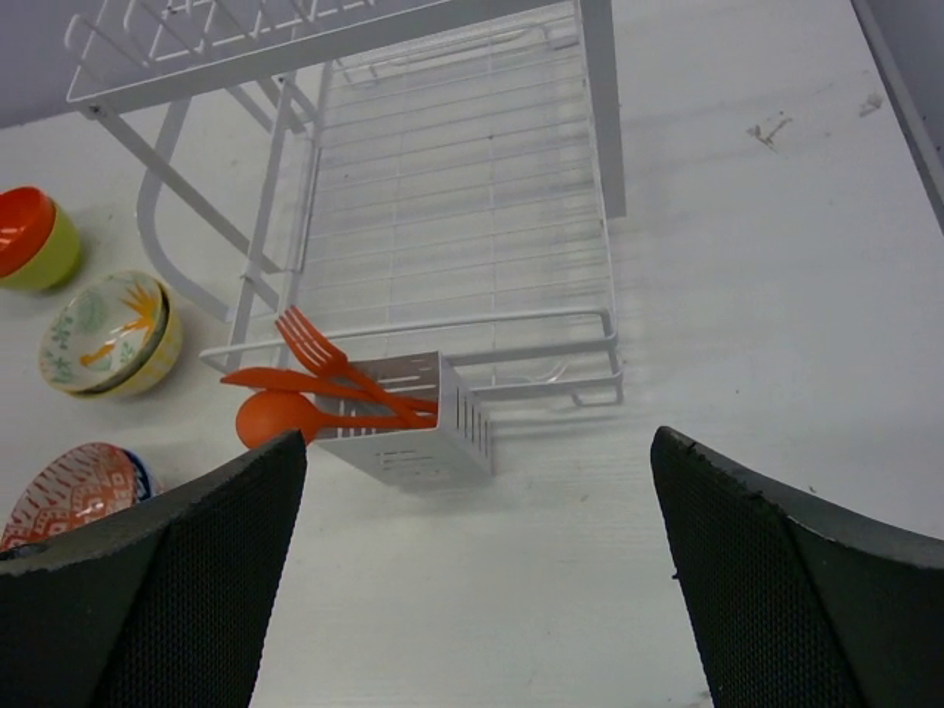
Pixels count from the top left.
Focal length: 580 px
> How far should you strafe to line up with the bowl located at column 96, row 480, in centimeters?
Probably 31.0 centimeters to the left.
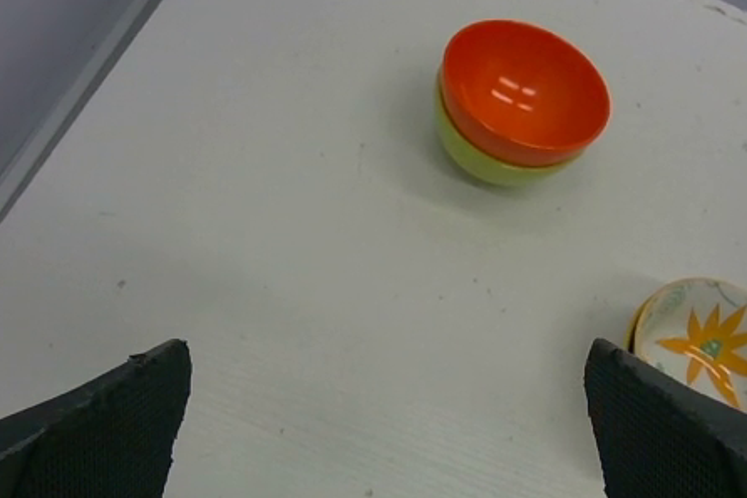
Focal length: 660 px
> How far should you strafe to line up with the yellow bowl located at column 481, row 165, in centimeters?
Probably 5.2 centimeters to the right.
